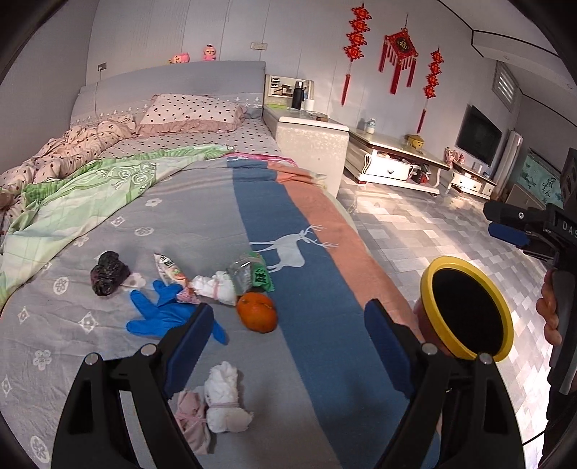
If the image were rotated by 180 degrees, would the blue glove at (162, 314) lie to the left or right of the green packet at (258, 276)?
Right

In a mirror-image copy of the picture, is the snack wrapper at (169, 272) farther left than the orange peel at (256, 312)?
No

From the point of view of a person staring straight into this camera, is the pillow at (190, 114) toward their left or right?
Right

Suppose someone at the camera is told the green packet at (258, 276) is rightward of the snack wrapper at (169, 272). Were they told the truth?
Yes

